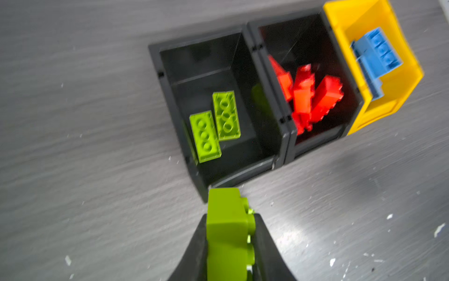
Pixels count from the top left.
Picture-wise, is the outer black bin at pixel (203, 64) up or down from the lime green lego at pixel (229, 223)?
Up

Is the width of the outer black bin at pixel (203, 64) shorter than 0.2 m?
Yes

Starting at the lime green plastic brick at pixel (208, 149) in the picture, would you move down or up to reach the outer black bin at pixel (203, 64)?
Up

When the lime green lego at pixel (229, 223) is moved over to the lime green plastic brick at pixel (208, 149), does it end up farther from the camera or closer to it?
Farther

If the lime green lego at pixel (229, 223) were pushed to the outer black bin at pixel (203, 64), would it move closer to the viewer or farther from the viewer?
Farther

